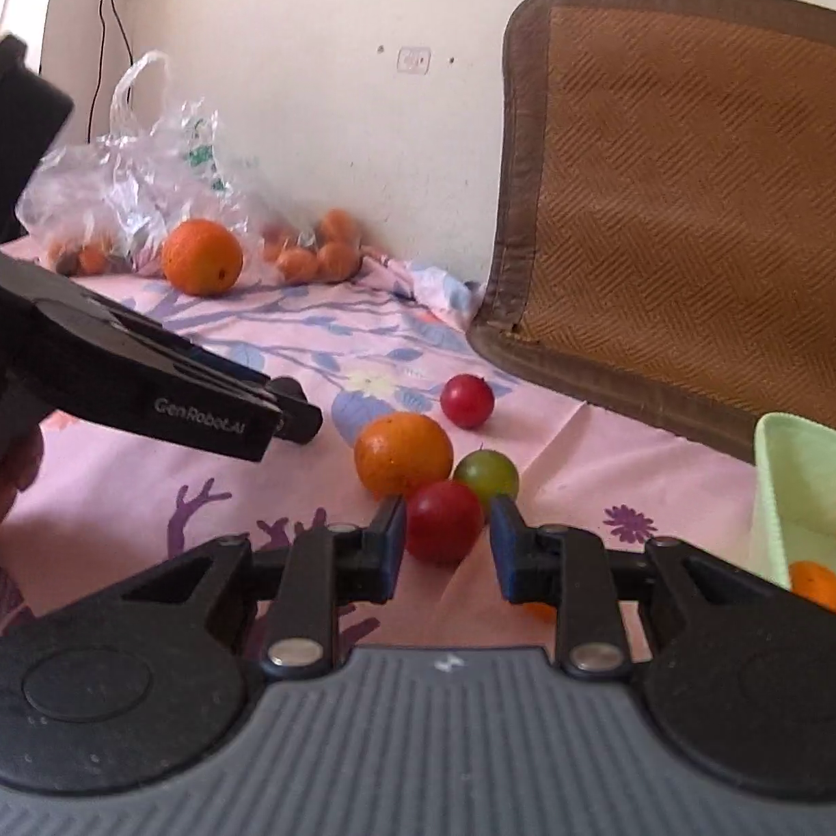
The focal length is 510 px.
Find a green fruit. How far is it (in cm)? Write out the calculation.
Position in the image: (485, 473)
Edge pixels: (467, 454), (509, 497)
Size in the image = sqrt((509 - 467)^2 + (497 - 454)^2) = 60 px
True size ≈ 2.3 cm
Distance = focal length * true size / size in the image = 510 * 2.3 / 60 = 19.6 cm
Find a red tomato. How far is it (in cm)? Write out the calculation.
Position in the image: (443, 510)
Edge pixels: (443, 565), (446, 480)
Size in the image = sqrt((446 - 443)^2 + (565 - 480)^2) = 85 px
True size ≈ 3.0 cm
Distance = focal length * true size / size in the image = 510 * 3.0 / 85 = 18.0 cm
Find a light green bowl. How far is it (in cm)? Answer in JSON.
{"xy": [812, 470], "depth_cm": 20.9}
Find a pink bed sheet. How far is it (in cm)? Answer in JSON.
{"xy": [117, 504], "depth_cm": 17.2}
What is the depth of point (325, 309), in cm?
39.2
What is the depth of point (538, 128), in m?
0.360
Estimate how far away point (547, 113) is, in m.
0.352
